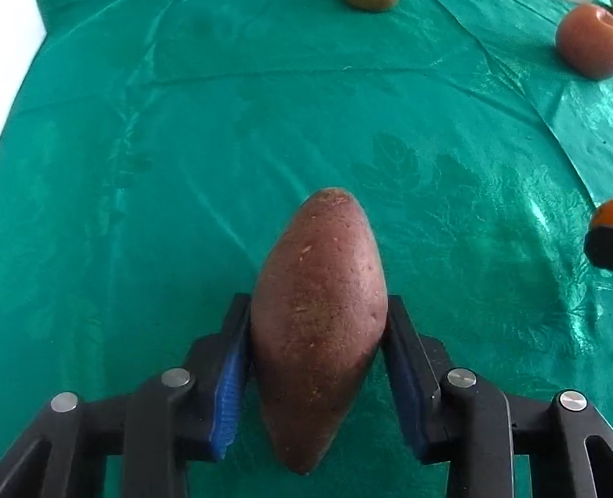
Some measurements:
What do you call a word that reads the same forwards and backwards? A palindrome
From this vantage point, how far off is the spot at pixel <100, 132> in cm? Round it. around 17 centimeters
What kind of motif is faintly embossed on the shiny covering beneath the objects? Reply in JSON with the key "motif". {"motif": "leaves"}
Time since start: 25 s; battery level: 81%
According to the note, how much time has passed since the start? 25 seconds have passed since the start.
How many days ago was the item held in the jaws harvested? The photo can't show how many days ago it was harvested.
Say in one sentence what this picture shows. A two-fingered gripper holds a reddish-brown sweet potato over a shiny green cloth, with a few round items partly visible near the edges.
farther from camera: the sweet potato near <319, 342> than the green patterned cloth near <259, 106>? nope
